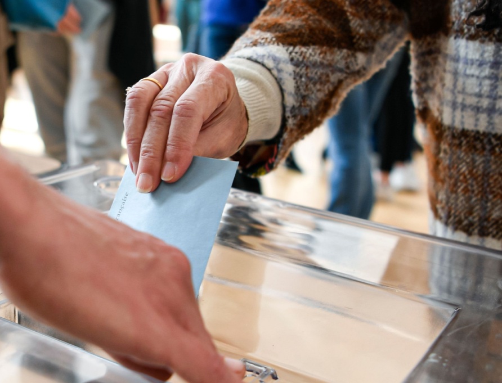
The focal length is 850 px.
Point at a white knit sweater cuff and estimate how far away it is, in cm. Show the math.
Pixel: (258, 98)
Endpoints: (245, 59), (270, 138)
Span in pixels = √((270 - 245)² + (138 - 59)²) = 83 px
Physical span ≈ 7.3 cm
Distance from the camera = focal length · physical span / span in pixels = 850 · 7.3 / 83 = 74.8 cm
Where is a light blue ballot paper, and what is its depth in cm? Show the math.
Pixel: (180, 210)
Endpoints: (109, 215), (226, 199)
Span in pixels = √((226 - 109)² + (215 - 199)²) = 118 px
Physical span ≈ 9.0 cm
Distance from the camera = focal length · physical span / span in pixels = 850 · 9.0 / 118 = 64.8 cm
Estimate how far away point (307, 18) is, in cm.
78.2
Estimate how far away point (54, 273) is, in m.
0.54
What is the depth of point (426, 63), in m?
0.82
